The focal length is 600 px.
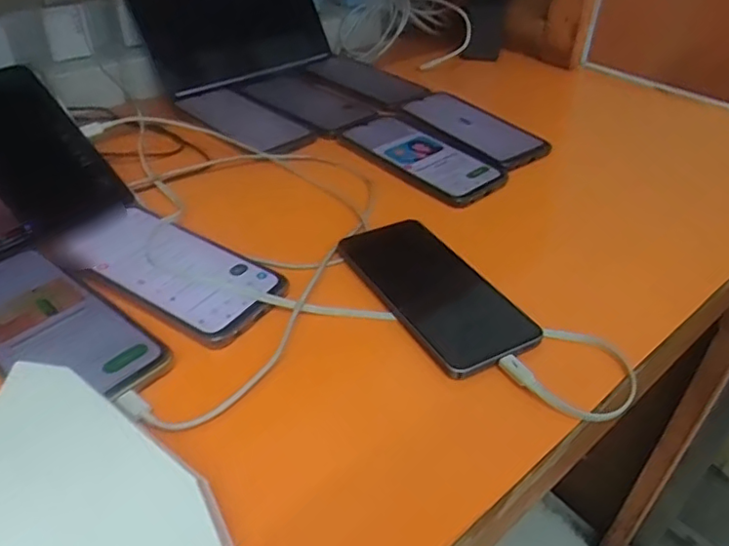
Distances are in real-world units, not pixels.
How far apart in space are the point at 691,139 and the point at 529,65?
238 mm

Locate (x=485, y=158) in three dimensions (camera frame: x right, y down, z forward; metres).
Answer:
(0.119, -0.113, 0.589)

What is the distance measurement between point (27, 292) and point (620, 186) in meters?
0.916

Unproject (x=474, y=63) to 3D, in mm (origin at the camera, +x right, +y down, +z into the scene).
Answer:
(152, -289, 824)

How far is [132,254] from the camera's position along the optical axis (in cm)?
44.1

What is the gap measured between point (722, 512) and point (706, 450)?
5.20 inches

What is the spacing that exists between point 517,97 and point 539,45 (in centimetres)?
8.4

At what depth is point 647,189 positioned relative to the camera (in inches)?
37.95

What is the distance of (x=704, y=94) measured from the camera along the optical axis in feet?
2.393

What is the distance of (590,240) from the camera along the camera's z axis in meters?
1.217

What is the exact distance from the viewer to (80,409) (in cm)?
31.6

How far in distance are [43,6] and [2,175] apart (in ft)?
0.804

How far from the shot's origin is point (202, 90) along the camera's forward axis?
0.680 m

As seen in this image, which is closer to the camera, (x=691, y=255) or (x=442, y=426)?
(x=442, y=426)

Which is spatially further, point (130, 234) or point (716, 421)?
point (716, 421)

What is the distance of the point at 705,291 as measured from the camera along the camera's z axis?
1.136m

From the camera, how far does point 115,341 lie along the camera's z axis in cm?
37.7

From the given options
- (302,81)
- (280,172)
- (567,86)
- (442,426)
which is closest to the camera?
(442,426)

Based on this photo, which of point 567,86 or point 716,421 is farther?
point 716,421

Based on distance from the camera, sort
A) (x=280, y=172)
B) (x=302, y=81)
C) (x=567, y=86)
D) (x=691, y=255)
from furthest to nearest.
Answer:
1. (x=691, y=255)
2. (x=567, y=86)
3. (x=302, y=81)
4. (x=280, y=172)

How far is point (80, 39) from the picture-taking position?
2.084ft

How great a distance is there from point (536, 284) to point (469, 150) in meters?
0.865

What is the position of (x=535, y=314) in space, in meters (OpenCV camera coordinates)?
(0.419, 0.102, 1.463)
